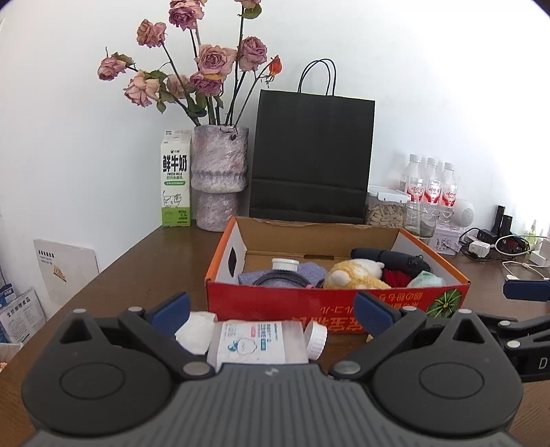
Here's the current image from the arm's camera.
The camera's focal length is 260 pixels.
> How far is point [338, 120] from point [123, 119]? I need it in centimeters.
60.5 centimeters.
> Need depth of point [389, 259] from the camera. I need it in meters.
0.373 meters.
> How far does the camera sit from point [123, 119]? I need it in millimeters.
622 millimeters.
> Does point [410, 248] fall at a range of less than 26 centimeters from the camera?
Nope.
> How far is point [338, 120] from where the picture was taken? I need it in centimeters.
50.5 centimeters.
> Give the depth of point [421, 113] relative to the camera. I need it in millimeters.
578 millimeters.
